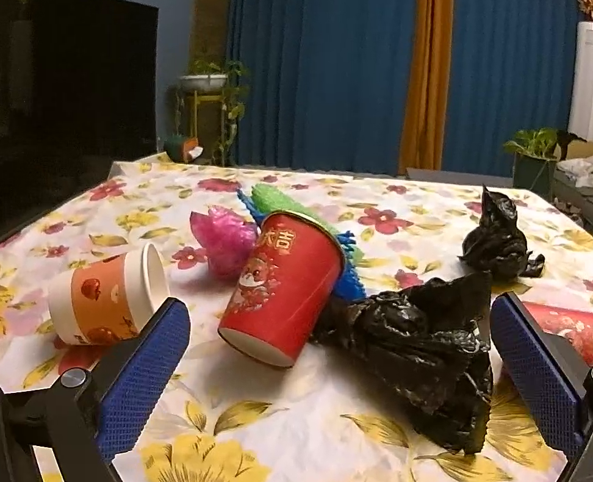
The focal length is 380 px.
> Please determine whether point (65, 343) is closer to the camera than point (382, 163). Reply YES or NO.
YES.
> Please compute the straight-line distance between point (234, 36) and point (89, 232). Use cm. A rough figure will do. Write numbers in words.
Three hundred eleven centimetres.
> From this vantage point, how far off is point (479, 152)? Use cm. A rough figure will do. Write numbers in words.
Two hundred ninety-six centimetres.
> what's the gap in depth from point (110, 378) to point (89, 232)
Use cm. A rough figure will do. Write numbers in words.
Thirty-three centimetres.
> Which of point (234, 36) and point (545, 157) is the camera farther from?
Point (234, 36).
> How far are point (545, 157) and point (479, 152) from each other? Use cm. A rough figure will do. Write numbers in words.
One hundred ninety-nine centimetres.
